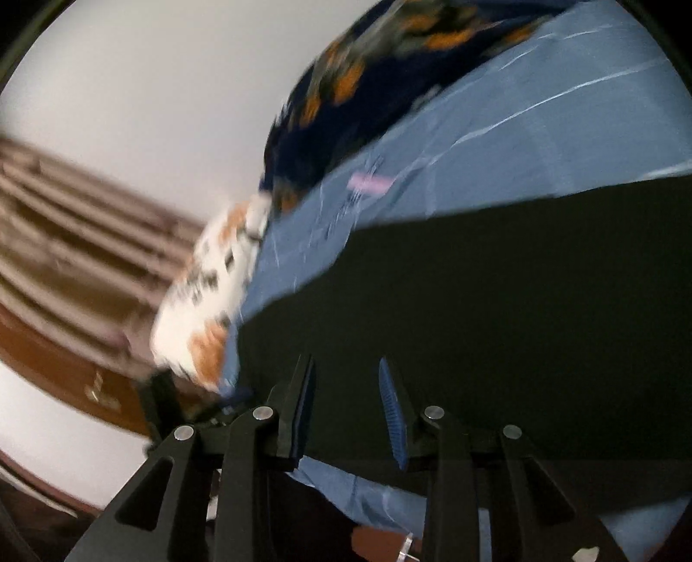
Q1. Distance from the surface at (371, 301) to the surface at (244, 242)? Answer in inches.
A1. 23.2 inches.

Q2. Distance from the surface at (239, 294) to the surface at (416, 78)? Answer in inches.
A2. 25.0 inches.

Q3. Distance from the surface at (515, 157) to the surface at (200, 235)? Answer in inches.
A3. 46.5 inches.

